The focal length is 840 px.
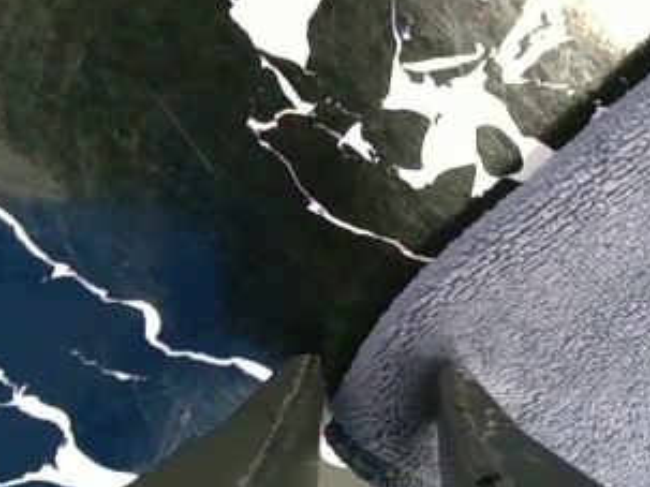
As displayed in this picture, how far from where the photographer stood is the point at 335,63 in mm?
128

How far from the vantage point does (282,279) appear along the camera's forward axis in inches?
5.68

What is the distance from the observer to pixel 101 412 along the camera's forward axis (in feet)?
0.516

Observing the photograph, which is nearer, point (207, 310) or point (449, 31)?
point (449, 31)

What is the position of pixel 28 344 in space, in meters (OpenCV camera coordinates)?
(-0.052, 0.018, 0.151)

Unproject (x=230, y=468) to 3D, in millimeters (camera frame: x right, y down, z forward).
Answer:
(-10, 25, 92)

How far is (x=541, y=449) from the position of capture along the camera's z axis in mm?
98

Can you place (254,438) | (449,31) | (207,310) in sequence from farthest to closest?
1. (207,310)
2. (449,31)
3. (254,438)

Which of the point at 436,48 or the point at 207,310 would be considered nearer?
the point at 436,48

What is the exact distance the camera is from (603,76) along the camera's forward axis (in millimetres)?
128

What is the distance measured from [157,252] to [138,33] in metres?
0.036

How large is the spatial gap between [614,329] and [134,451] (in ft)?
0.303

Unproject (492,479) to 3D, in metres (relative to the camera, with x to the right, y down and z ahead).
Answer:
(0.018, 0.025, 0.088)

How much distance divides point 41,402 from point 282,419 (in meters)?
0.066

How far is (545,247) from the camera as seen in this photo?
137 millimetres

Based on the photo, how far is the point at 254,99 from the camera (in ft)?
0.429

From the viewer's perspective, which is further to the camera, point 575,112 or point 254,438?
point 575,112

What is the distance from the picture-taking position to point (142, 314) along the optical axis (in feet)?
0.485

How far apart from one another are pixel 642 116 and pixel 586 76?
1.1cm

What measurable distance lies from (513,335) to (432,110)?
0.043 metres

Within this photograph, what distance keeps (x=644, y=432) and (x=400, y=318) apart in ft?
0.176

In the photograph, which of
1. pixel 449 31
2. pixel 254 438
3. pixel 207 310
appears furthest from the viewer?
pixel 207 310

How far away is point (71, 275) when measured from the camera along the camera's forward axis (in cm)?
14.5
